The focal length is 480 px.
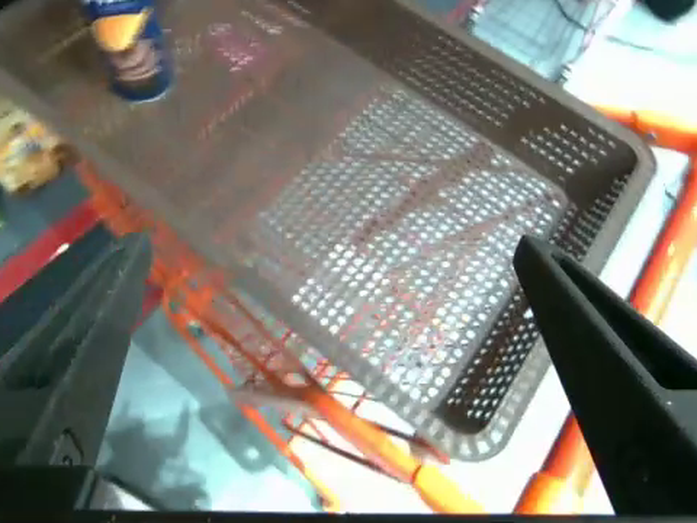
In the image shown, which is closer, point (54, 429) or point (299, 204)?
point (54, 429)

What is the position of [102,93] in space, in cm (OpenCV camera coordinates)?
(-24.1, -16.5, 44.2)

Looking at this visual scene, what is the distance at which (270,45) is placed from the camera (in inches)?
20.21

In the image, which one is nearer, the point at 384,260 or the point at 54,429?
the point at 54,429

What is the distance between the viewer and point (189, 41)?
49.0 cm

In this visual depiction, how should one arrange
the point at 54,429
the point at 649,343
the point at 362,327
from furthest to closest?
the point at 362,327 > the point at 649,343 > the point at 54,429

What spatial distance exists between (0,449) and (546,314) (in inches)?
4.20

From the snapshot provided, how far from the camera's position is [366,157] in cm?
48.3

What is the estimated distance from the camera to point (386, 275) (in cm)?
43.9

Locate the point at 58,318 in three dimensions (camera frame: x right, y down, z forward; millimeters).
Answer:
(-54, 11, 83)

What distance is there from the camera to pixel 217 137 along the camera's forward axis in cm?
45.8

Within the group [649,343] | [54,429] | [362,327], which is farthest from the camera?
[362,327]

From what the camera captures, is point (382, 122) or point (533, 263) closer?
point (533, 263)

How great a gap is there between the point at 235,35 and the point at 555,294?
0.503 meters

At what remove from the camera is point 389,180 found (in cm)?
47.8

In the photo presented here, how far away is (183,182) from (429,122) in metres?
0.262

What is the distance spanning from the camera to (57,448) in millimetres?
69

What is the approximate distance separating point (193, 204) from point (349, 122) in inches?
7.20

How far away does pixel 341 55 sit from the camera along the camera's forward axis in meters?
0.527

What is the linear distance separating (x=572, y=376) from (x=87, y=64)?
1.677ft

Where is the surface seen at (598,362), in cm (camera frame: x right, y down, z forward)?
(4.6, 1.9, 9.2)

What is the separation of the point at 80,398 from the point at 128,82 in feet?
1.411

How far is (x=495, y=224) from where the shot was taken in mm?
479
